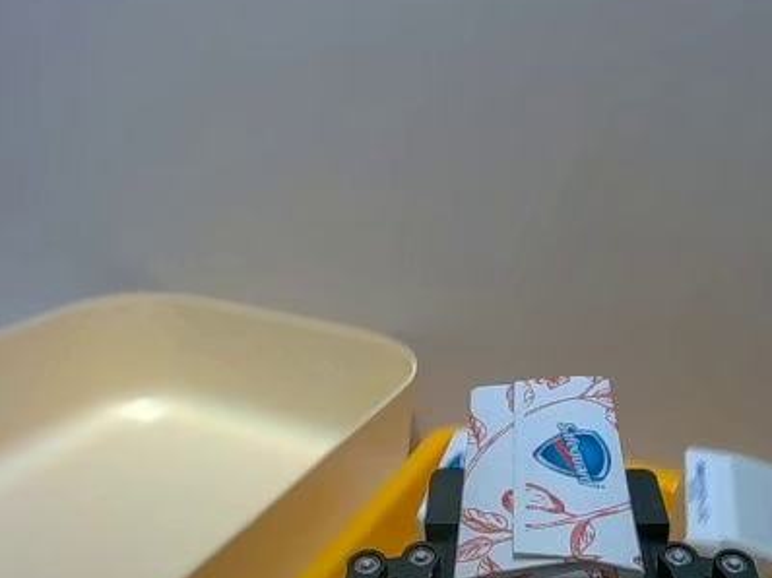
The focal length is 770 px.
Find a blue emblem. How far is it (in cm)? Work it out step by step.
Pixel: (575, 452)
Opposite edges: (548, 438), (608, 468)
Size in pixels = sqrt((608 - 548)**2 + (468 - 438)**2) = 67 px
Actual size ~ 1.4 cm
Depth = focal length * actual size / size in pixels = 770 * 1.4 / 67 = 16.1 cm
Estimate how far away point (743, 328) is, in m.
0.376
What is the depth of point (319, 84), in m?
0.415
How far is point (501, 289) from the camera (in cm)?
41.9
